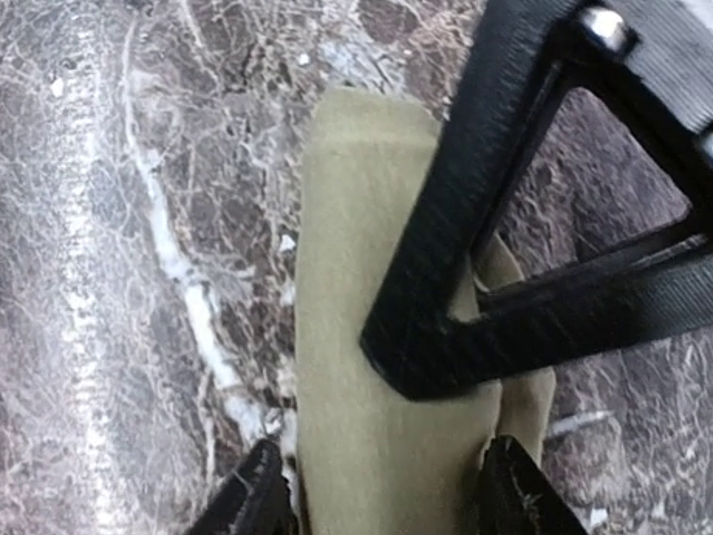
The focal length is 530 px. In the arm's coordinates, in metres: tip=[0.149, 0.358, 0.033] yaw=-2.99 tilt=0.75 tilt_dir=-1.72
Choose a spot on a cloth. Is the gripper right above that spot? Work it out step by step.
Cloth: pixel (390, 463)
Going straight down, the gripper lands at: (383, 488)
Gap right in the image ≈ -0.003 m
Gap up in the image ≈ 0.008 m
Image right, in the arm's axes = (cos(yaw), sin(yaw)) = (cos(-2.99), sin(-2.99)) = (-0.989, -0.151)
Image up, in the arm's axes = (-sin(yaw), cos(yaw)) = (0.151, -0.989)
Move = gap right × image right + gap up × image up = -0.003 × (-0.989, -0.151) + 0.008 × (0.151, -0.989) = (0.004, -0.007) m
Goal = tip + move = (0.149, 0.358) + (0.004, -0.007) = (0.153, 0.351) m
Distance to move = √(0.004² + (-0.007)²) = 0.008 m
Lined up (within 0.02 m)? 0.008 < 0.02, so yes
